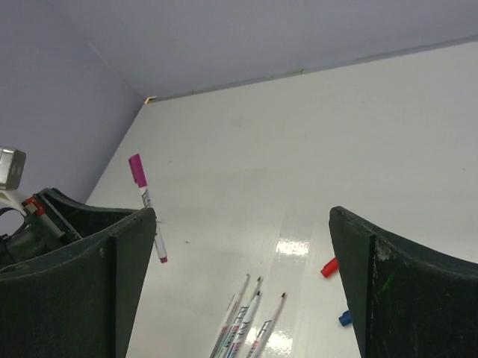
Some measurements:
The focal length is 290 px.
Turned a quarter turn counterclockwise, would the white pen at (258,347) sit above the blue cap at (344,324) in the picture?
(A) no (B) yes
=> (A)
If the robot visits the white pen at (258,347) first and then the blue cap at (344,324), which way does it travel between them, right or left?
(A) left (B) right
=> (B)
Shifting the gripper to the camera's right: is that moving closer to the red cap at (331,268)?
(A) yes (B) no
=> (A)
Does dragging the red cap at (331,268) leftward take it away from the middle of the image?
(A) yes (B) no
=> (B)
